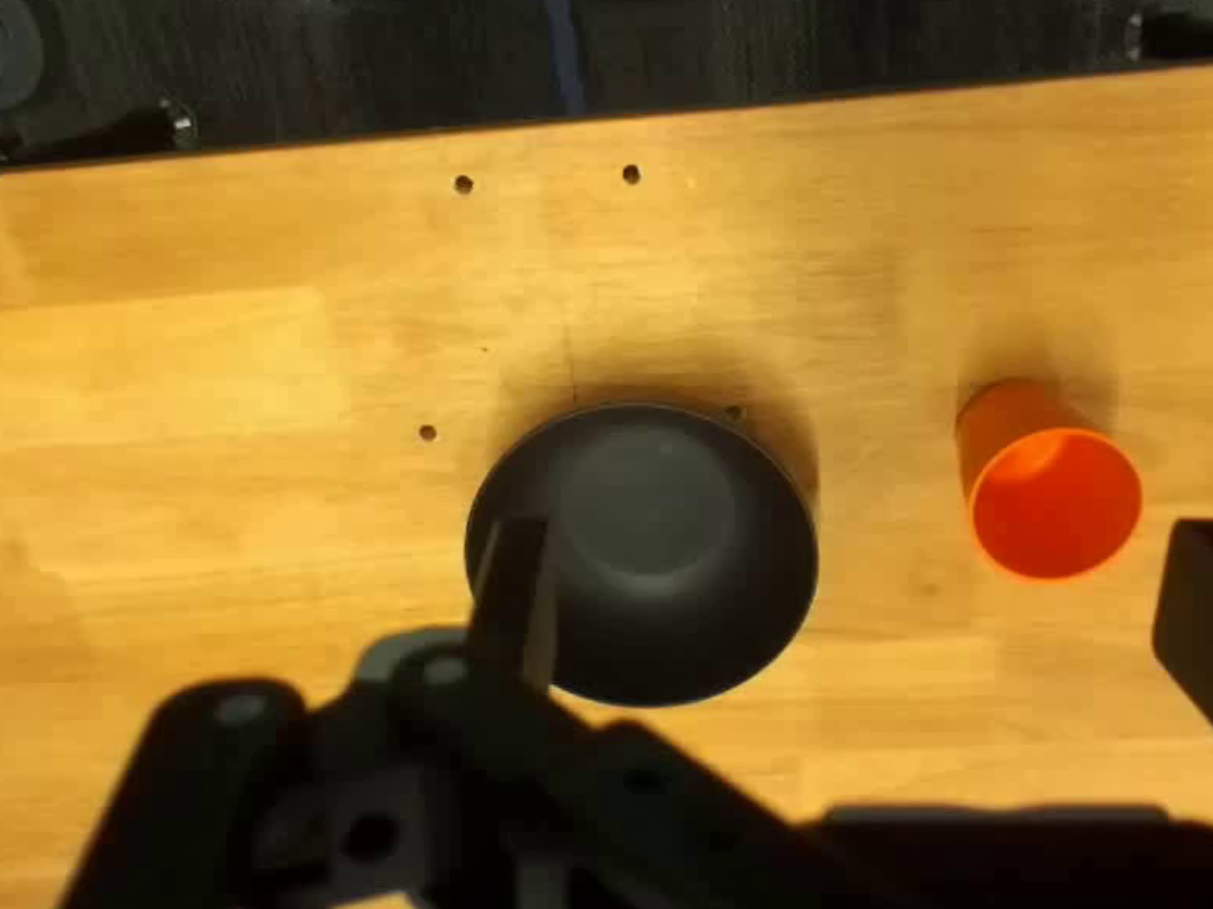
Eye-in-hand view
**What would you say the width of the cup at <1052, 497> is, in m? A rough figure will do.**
0.08 m.

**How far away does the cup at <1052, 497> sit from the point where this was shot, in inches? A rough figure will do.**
22 in.

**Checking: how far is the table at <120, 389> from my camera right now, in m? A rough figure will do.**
0.61 m.

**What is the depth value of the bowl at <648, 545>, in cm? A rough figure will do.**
62 cm.

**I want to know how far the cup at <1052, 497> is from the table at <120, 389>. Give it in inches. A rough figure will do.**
19 in.

